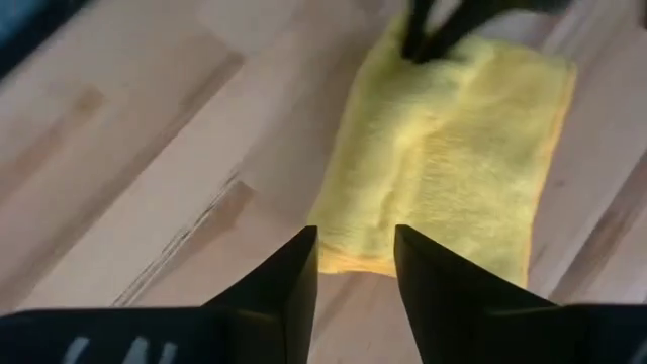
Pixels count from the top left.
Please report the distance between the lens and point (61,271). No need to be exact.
~17 centimetres
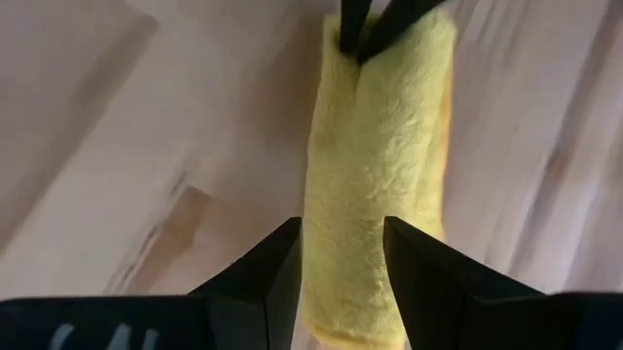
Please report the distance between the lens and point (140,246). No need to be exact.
~13 centimetres
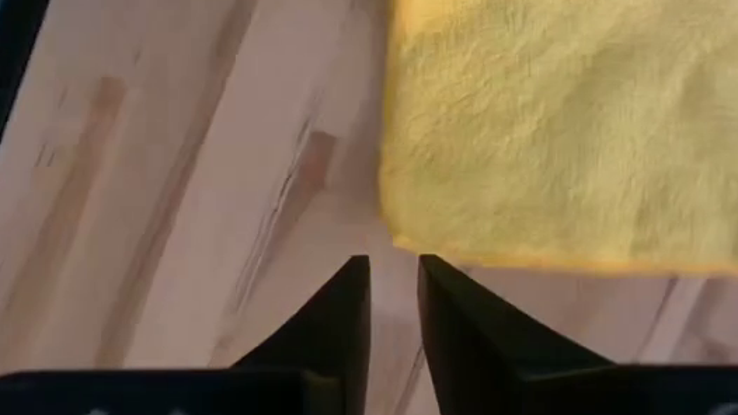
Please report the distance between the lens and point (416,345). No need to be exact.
~20 centimetres
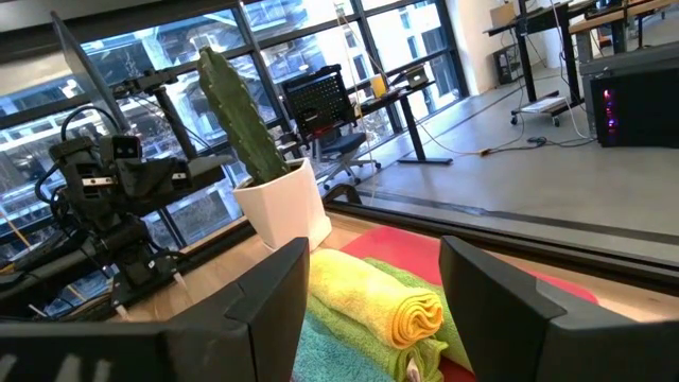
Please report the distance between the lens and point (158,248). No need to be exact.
~70 centimetres
